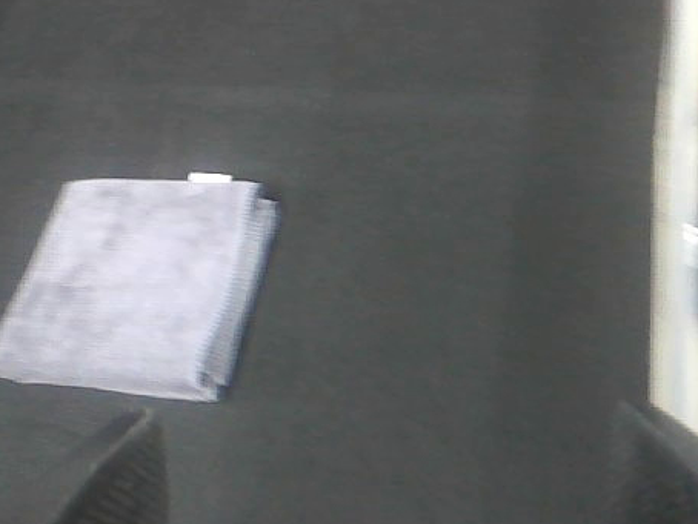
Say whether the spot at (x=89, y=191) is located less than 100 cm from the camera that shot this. Yep
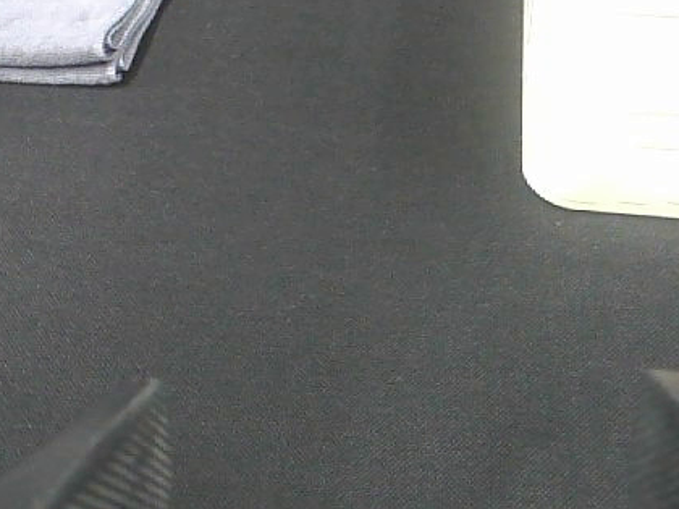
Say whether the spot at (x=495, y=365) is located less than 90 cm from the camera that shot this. Yep
